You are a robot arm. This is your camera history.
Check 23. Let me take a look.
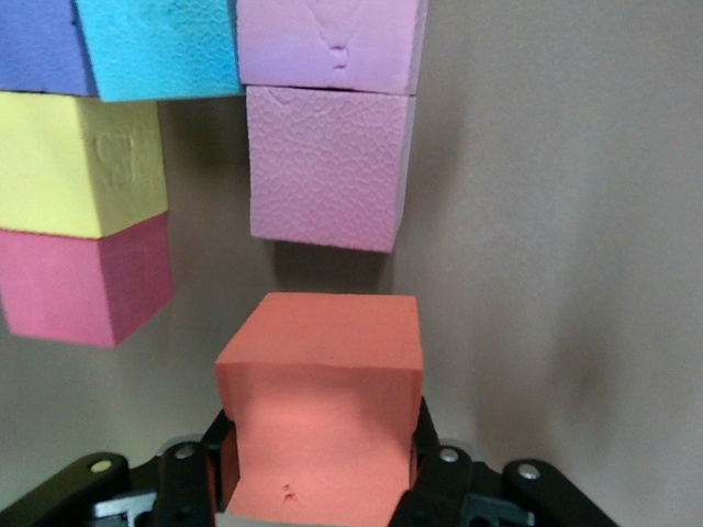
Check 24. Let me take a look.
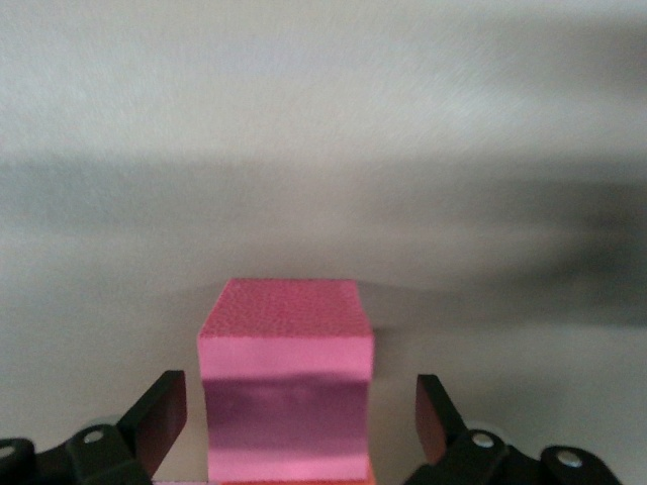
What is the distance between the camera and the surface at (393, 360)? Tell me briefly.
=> About 0.198 m from the camera.
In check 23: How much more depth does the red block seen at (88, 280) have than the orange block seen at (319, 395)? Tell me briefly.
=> Looks like 0.076 m.
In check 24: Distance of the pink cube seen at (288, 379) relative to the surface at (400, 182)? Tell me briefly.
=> Around 0.097 m.
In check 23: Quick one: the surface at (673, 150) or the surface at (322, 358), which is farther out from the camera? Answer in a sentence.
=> I'd go with the surface at (673, 150).
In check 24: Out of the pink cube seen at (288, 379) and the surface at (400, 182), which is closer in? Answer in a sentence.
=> The closer one is the pink cube seen at (288, 379).
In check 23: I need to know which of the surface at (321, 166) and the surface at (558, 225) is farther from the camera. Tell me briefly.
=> The surface at (558, 225), I'd say.
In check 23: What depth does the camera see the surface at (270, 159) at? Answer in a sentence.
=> I'd estimate 0.164 m.
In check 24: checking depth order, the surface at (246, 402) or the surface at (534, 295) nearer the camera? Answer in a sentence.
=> The closer one is the surface at (246, 402).
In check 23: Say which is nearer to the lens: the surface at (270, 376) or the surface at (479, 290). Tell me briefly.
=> the surface at (270, 376)
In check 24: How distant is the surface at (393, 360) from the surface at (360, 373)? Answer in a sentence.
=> The distance is about 0.071 m.
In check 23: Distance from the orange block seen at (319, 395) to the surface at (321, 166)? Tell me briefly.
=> Close to 0.084 m.
